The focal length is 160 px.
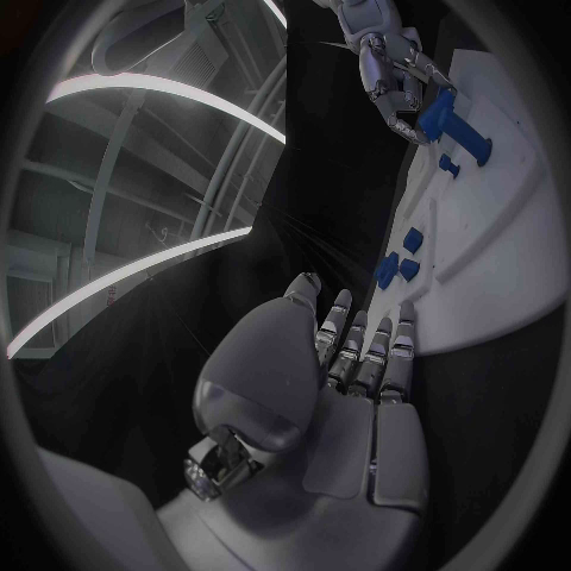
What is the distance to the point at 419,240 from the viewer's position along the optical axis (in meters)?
0.123

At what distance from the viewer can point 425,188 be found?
0.156 meters

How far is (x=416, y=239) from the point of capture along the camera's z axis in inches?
4.88

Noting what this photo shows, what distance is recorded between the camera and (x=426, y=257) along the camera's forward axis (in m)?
0.104
